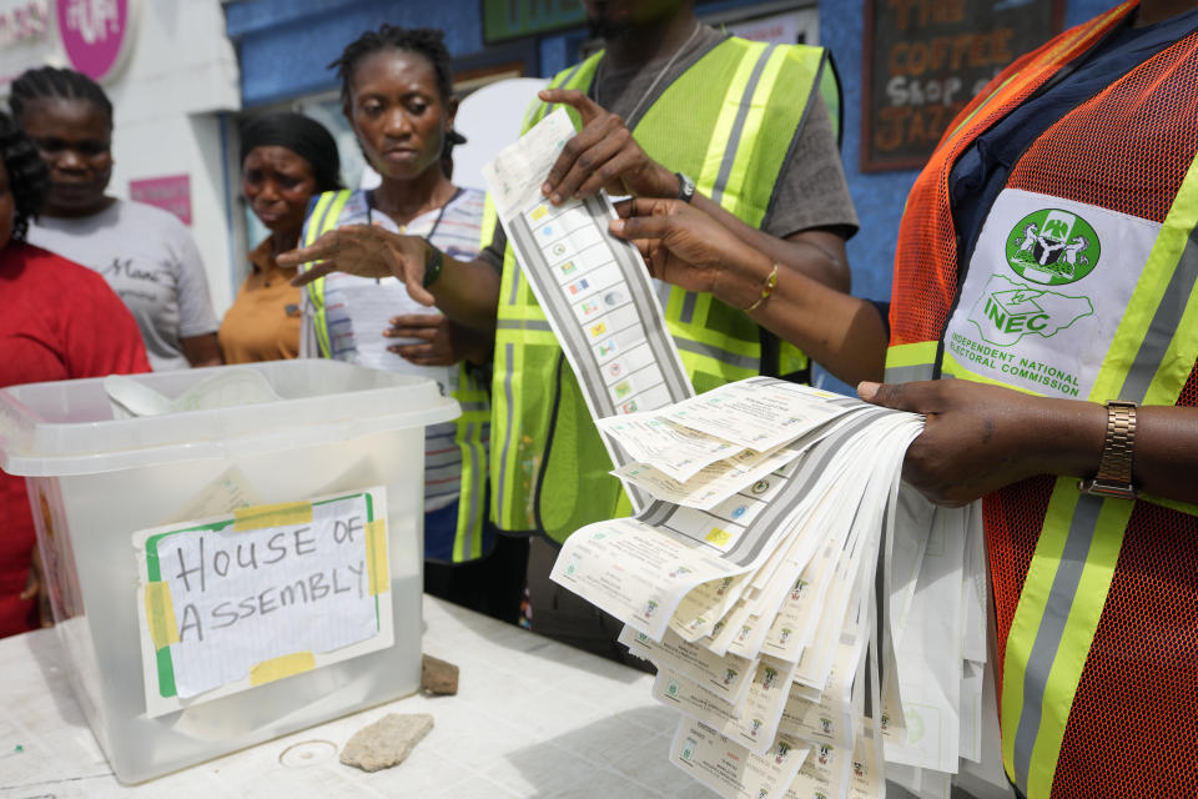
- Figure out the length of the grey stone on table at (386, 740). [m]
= 0.10
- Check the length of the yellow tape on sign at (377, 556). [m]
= 0.08
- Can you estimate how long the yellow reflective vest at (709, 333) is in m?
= 0.70
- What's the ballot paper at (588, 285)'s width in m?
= 0.16
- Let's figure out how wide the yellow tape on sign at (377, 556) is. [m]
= 0.02
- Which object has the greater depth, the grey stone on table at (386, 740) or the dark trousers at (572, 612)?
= dark trousers
